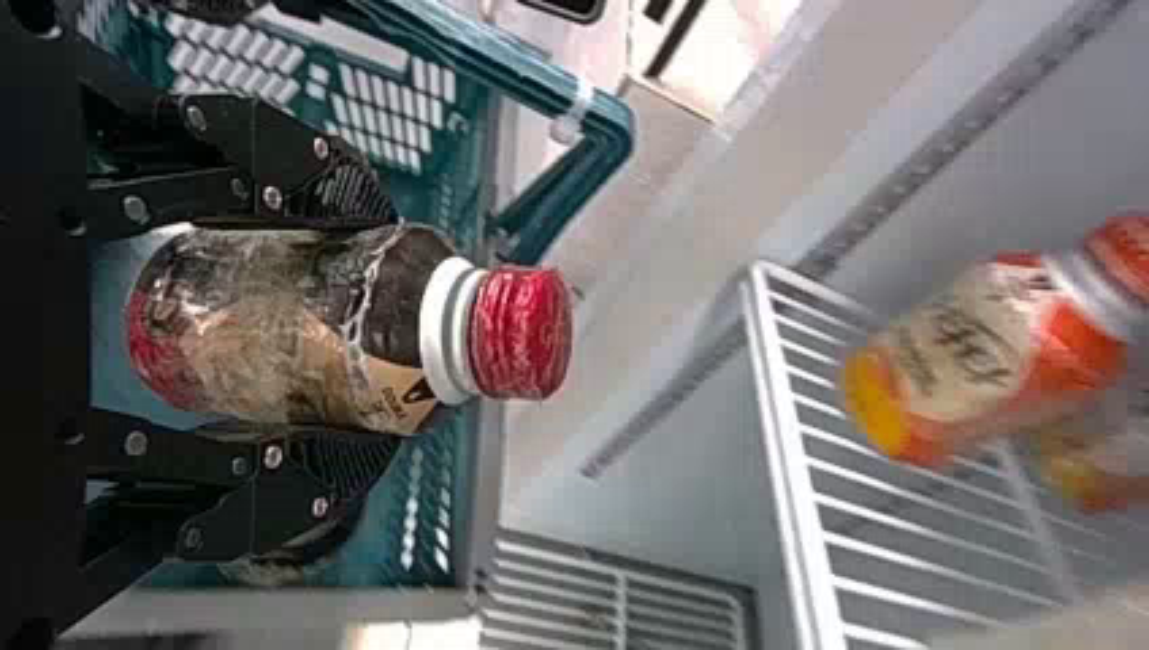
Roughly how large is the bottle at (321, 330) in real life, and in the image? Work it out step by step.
Actual size ≈ 13.4 cm
Edge pixels: (128, 330), (570, 330)
Size in pixels = 570 - 128 = 442 px
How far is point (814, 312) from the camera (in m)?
0.34
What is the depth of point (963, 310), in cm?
24.2
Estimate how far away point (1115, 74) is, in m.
0.26
